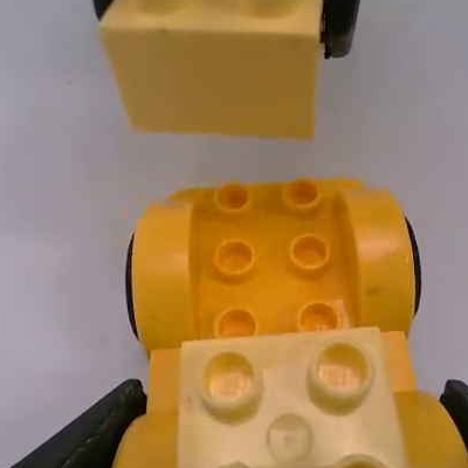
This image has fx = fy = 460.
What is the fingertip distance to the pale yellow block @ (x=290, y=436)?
Around 1.2 in to the pale yellow block @ (x=290, y=436).
